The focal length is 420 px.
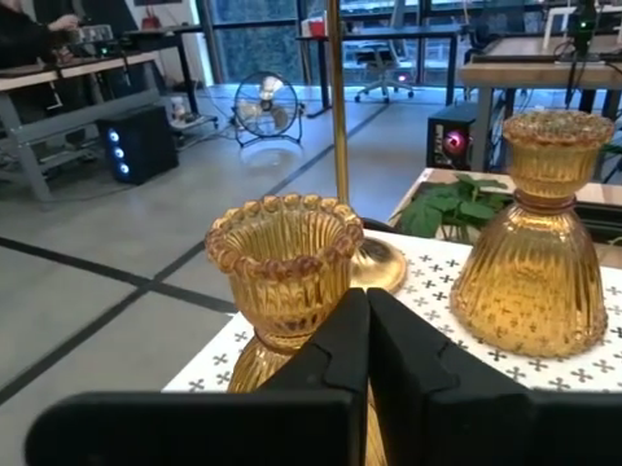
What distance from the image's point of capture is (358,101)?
4826 millimetres

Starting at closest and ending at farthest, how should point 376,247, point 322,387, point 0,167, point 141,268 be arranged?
1. point 322,387
2. point 376,247
3. point 141,268
4. point 0,167

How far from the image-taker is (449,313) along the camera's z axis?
0.20 m

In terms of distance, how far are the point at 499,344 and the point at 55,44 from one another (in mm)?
3990

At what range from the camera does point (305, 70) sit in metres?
4.89

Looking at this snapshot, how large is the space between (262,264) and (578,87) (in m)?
1.81

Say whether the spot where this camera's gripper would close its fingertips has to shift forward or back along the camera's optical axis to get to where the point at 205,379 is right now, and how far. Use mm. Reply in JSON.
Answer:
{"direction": "forward", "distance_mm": 76}

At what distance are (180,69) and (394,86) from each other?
239.1 centimetres

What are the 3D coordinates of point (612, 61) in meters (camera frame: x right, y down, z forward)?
(1.072, -0.611, 1.439)

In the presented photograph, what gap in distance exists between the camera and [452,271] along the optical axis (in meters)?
0.23

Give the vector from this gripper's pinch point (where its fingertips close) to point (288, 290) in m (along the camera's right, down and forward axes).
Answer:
(-0.020, -0.006, -0.005)

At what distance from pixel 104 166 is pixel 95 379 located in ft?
8.84

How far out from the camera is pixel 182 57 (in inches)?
174.97

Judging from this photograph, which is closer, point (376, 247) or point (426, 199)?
point (376, 247)

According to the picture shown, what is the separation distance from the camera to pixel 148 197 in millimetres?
2958

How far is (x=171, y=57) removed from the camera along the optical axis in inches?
183.49

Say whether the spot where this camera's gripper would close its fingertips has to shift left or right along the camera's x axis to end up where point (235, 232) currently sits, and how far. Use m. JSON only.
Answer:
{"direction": "left", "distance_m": 0.037}

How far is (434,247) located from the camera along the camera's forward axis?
254 millimetres

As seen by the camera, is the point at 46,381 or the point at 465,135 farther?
the point at 465,135

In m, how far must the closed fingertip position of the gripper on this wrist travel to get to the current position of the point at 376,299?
0.01

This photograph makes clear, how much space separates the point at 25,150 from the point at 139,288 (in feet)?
5.49

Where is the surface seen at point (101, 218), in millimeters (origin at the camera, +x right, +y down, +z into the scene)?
(-1320, -93, 2706)

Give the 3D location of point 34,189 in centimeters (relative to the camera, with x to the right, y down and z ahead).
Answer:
(-191.0, -29.9, 297.3)

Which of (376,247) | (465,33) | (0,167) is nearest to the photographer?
(376,247)

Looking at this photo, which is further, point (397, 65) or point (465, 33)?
point (397, 65)

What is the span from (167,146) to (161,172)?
8.87 inches

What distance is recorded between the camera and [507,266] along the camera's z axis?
18.4 cm
